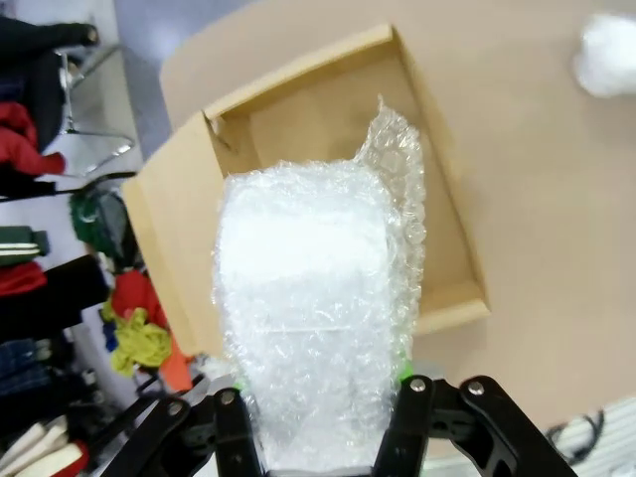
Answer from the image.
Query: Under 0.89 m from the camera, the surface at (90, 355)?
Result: no
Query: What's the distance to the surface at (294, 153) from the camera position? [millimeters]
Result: 378 mm
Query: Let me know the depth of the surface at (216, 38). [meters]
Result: 0.379 m
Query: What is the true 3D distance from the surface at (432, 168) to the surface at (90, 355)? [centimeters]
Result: 229.4 cm
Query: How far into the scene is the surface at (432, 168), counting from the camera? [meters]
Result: 0.343 m
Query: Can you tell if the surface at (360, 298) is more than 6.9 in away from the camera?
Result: no
